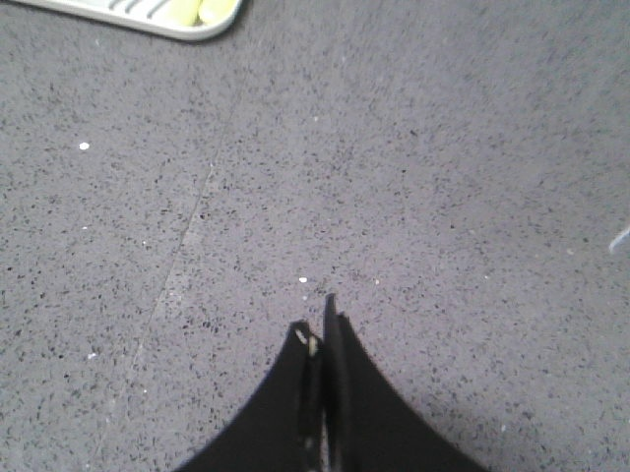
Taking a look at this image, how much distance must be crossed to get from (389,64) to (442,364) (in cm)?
22.4

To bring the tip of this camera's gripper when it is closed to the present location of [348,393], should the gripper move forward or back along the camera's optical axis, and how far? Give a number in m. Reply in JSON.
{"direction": "back", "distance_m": 0.036}

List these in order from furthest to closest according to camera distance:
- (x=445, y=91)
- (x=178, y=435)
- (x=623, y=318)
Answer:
1. (x=445, y=91)
2. (x=623, y=318)
3. (x=178, y=435)

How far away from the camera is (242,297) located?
0.865 ft

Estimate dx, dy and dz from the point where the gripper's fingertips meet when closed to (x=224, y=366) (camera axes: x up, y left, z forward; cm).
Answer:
(-3.9, 4.7, 12.8)

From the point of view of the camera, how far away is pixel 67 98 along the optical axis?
1.050 feet

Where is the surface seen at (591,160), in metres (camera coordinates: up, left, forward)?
(0.044, -0.191, 0.335)

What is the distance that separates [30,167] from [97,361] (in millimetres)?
130

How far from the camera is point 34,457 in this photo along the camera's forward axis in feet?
0.712

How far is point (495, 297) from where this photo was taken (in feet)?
0.906

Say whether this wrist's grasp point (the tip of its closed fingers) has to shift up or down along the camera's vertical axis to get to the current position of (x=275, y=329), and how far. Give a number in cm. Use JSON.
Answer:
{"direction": "down", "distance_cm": 2.4}

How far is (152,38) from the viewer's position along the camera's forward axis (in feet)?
1.165

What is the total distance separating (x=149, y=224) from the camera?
0.281m

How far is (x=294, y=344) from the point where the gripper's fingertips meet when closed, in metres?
0.020

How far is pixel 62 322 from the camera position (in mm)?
249

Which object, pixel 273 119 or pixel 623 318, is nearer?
pixel 623 318

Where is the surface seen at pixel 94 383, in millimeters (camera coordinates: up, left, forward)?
(-77, 105, 235)

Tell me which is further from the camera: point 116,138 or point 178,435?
point 116,138

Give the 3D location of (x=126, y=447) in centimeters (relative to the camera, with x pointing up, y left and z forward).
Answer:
(-10.2, 8.4, 22.2)

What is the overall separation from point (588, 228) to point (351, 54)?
20.3 centimetres

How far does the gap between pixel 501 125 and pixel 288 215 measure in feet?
0.557

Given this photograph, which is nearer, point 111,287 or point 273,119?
point 111,287

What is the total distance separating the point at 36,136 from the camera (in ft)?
0.996

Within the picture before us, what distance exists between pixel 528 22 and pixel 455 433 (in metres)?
0.335

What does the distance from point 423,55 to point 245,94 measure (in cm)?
14.2

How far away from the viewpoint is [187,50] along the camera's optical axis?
1.158ft

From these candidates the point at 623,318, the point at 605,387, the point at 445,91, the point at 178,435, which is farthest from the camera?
the point at 445,91
